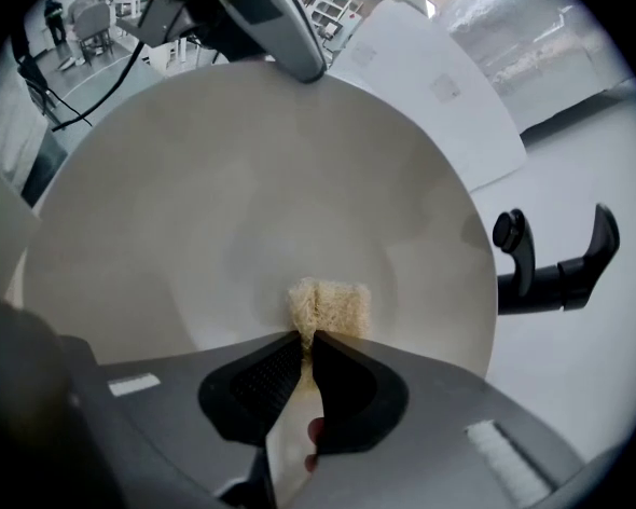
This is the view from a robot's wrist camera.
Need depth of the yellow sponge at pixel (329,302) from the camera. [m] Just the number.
0.120
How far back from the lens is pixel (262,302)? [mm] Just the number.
110
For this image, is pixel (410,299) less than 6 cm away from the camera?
No.
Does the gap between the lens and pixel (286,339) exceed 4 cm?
Yes.
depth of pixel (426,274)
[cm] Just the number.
12.6
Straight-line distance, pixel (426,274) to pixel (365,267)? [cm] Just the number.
5.4
